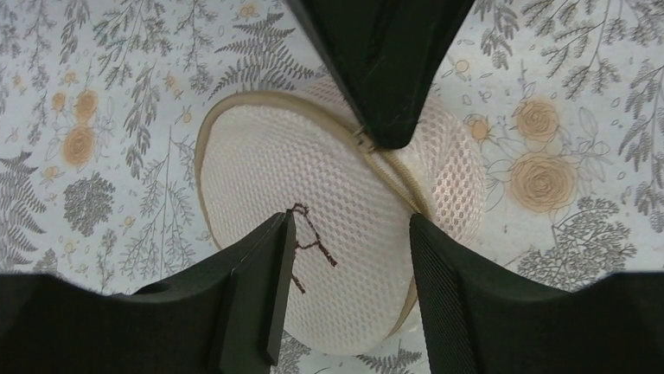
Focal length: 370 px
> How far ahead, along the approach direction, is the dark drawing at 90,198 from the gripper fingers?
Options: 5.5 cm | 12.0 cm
12.0 cm
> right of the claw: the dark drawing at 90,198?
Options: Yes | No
No
